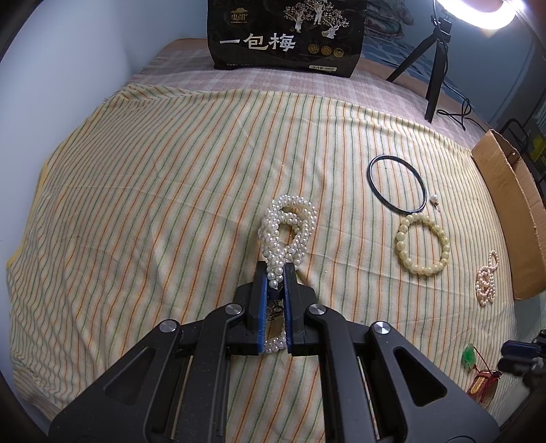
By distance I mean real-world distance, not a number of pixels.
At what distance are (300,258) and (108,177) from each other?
0.19m

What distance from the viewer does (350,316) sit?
0.12 meters

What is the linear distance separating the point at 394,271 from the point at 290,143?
140mm

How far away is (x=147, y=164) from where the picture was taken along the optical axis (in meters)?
0.16

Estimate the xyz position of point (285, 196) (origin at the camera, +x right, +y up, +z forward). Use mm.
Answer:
(8, 14, 150)

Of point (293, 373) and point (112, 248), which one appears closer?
point (293, 373)

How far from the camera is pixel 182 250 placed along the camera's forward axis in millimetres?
133

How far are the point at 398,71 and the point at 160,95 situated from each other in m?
0.41

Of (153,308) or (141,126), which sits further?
(141,126)

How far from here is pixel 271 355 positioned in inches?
4.22

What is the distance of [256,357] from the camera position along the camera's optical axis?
0.348 ft

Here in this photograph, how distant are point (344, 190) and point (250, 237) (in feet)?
0.28

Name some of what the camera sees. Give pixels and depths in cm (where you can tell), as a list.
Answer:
- black bag [287,34]
- tiny pearl earring [434,199]: 16.6 cm
- black bangle [398,184]
- cream bead bracelet [423,245]
- small pearl strand [487,278]
- pendant [469,354]

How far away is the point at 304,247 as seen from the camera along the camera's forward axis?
0.14 m

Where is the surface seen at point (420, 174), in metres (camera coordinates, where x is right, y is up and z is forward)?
(0.158, 0.043, 0.183)

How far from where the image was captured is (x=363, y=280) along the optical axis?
0.13 m

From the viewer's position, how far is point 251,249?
0.449 feet

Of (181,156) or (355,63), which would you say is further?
(355,63)
